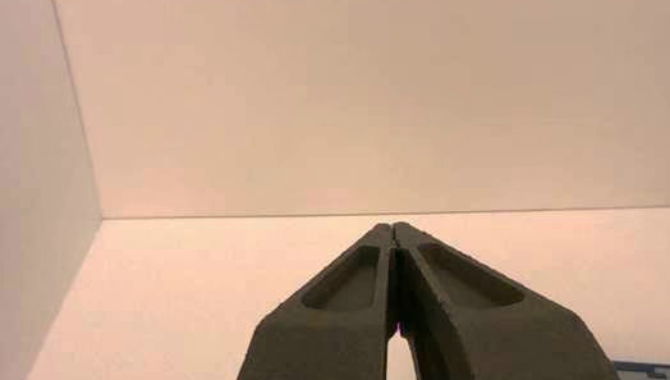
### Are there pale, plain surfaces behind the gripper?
Yes, there are.

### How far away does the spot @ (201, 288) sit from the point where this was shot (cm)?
61.4 centimetres

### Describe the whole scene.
Two dark gripper fingers point up from the bottom of the photo, with their tips together. Behind them are plain, pale surfaces with a pinkish tint, meeting along thin straight lines at a corner on the left. Part of a bluish-grey object shows at the bottom right edge.

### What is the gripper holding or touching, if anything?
Nothing that can be seen.

